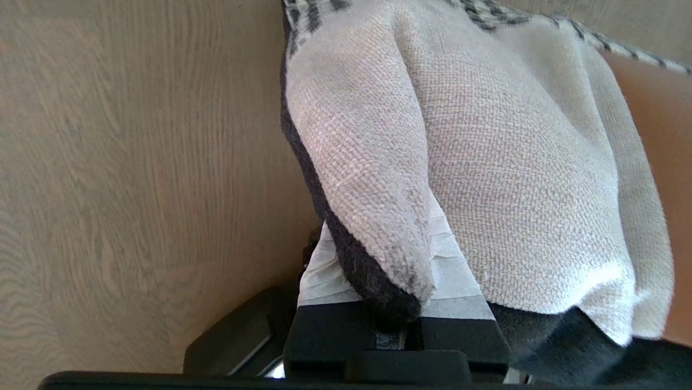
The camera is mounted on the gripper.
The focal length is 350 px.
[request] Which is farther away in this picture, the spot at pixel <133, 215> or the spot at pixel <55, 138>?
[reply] the spot at pixel <133, 215>
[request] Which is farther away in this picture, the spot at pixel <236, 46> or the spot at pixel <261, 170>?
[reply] the spot at pixel <261, 170>
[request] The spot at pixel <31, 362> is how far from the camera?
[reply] about 50.9 centimetres
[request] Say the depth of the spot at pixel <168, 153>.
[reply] about 46.0 centimetres
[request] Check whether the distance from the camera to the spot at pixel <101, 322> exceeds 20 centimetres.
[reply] yes
